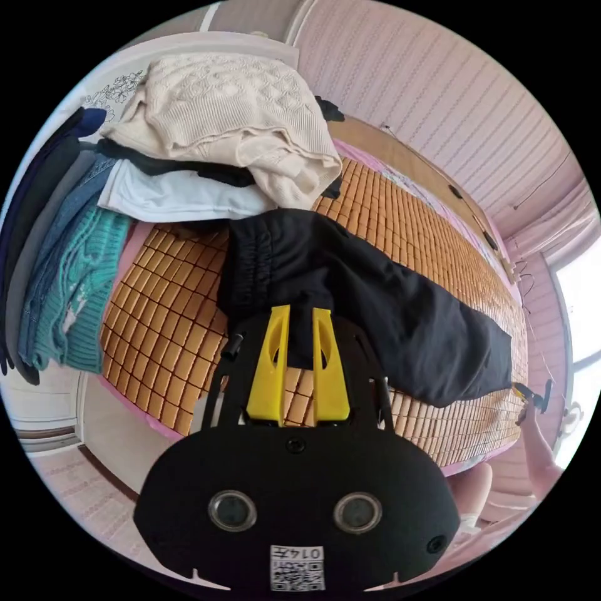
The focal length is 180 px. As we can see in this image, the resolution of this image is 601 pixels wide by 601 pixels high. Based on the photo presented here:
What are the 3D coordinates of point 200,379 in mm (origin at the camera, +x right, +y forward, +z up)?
(-146, 218, -104)

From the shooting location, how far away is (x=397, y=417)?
25.9cm

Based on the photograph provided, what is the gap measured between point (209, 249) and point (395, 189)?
693 millimetres

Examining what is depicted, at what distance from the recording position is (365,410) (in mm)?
60

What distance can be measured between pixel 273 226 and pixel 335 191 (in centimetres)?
20.4

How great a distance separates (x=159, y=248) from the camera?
0.265m

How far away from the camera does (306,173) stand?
0.206m

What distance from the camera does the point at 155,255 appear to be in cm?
25.8

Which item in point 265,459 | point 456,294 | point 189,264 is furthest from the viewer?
point 456,294

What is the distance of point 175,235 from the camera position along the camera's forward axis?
280mm

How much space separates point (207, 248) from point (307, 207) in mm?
190

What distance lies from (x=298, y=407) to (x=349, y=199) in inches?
19.57

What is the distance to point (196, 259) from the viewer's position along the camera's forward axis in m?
0.274

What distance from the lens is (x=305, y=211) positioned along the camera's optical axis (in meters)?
0.240

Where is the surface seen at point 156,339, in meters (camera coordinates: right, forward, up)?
(-0.229, 0.219, -0.050)

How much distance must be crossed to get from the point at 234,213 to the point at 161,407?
1.035 ft

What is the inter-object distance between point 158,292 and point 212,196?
18.1 centimetres

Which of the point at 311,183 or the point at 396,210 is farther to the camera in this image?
the point at 396,210

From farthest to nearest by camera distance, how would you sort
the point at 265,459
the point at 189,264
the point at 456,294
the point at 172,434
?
1. the point at 456,294
2. the point at 189,264
3. the point at 172,434
4. the point at 265,459

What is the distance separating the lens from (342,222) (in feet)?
1.246

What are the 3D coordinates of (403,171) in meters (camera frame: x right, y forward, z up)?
(0.537, 0.676, 0.719)

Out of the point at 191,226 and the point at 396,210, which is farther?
the point at 396,210
